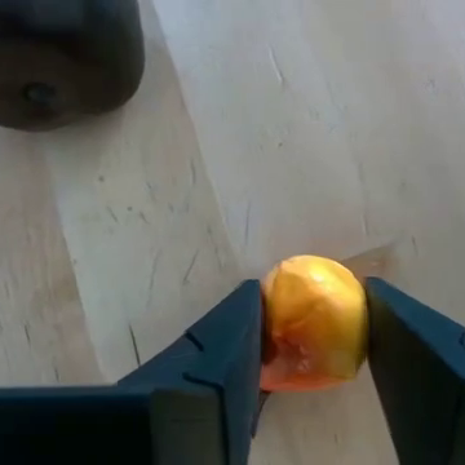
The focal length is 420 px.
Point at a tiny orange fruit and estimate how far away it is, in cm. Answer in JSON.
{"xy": [311, 314], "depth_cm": 9.3}
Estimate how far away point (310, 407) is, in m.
0.113
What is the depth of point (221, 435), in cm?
6.1
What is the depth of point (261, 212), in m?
0.123
